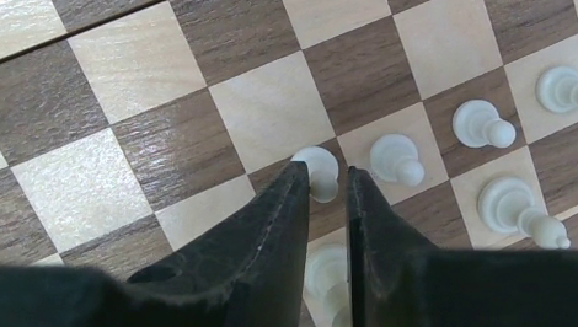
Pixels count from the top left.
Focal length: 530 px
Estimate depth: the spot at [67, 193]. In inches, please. It's roughly 6.6 in from the lens.
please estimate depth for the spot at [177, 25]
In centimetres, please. I'd estimate 15.6 cm.
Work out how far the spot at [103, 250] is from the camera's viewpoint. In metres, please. Estimated at 0.173 m.
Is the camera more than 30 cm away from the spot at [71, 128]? no
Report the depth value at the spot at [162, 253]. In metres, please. Somewhere near 0.175 m.
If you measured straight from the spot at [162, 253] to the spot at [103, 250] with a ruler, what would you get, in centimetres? I get 1.8 cm.
